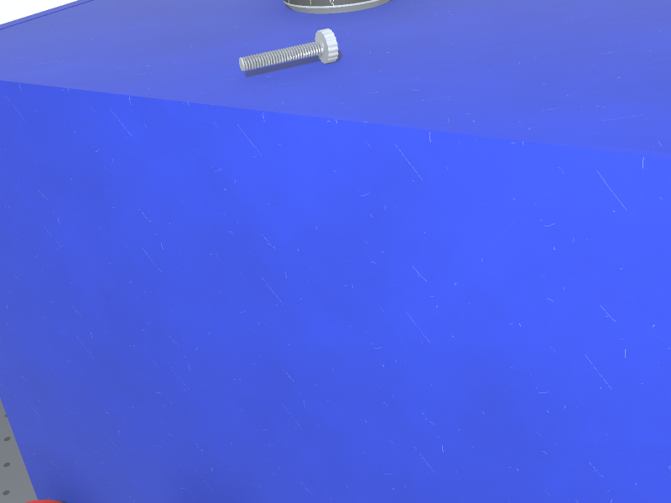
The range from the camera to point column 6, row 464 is 66.0 cm.
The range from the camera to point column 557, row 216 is 26.7 cm.
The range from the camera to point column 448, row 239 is 29.4 cm.
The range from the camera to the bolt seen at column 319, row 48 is 35.4 cm.
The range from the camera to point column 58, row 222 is 41.6 cm.
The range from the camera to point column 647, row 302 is 26.5 cm.
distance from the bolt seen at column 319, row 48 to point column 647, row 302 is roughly 17.4 cm
